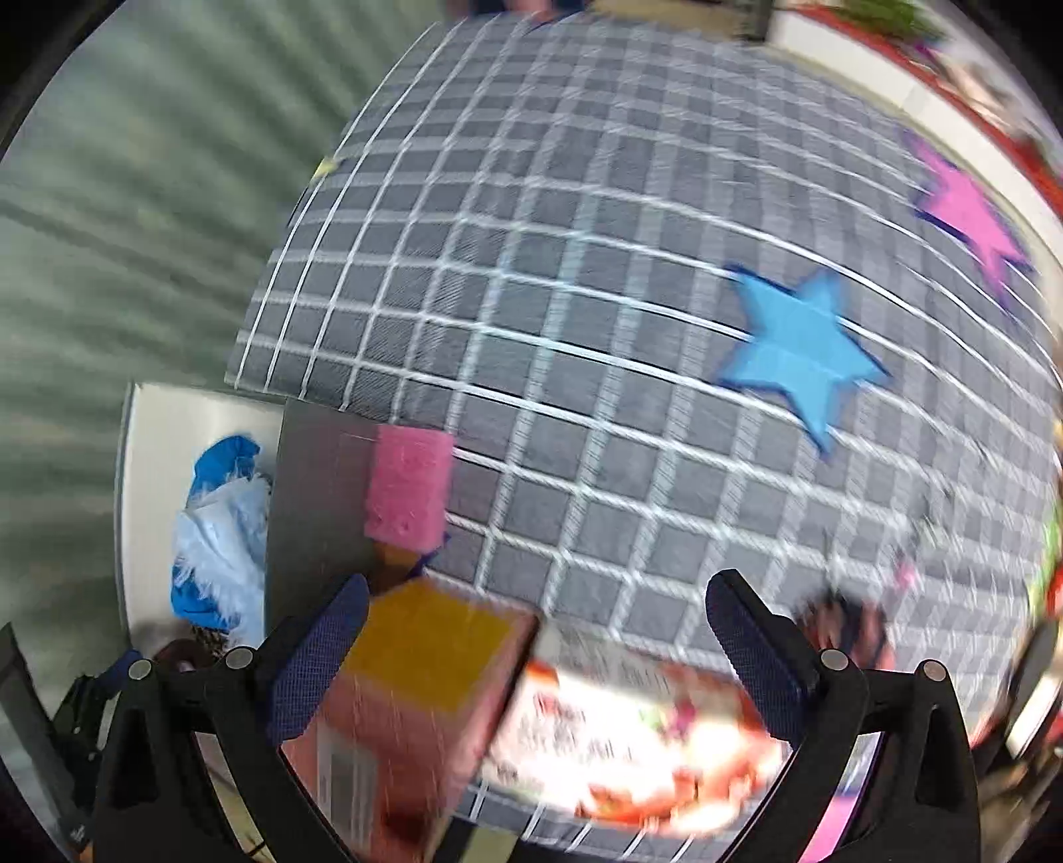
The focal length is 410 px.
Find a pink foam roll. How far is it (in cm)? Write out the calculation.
Position in the image: (411, 459)
Edges: (401, 548), (415, 428)
Span in pixels = √((415 − 401)² + (548 − 428)²) = 121 px
Actual span ≈ 7.0 cm
Distance from the camera = focal length × actual span / span in pixels = 410 × 7.0 / 121 = 23.7 cm
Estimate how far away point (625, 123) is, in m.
0.236
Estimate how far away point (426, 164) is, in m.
0.261
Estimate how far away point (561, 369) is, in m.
0.236
